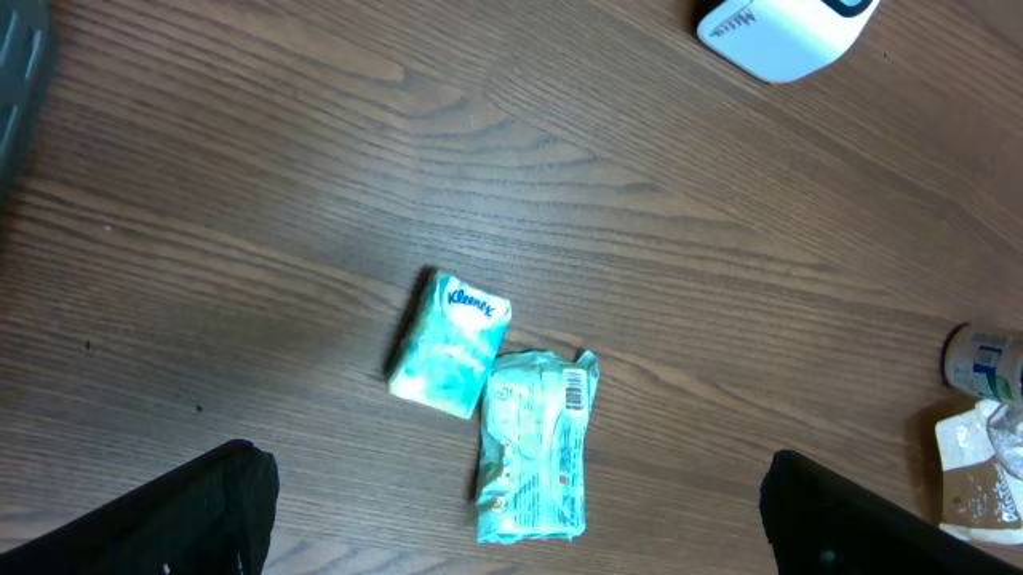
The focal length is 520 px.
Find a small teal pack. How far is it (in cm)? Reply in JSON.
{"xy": [459, 326], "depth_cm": 29.7}
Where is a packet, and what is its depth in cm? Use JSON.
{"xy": [541, 388], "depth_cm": 32.3}
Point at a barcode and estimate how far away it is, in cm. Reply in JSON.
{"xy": [573, 376], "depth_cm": 33.2}
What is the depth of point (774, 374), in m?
0.419
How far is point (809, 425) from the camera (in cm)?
43.9
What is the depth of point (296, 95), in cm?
28.4
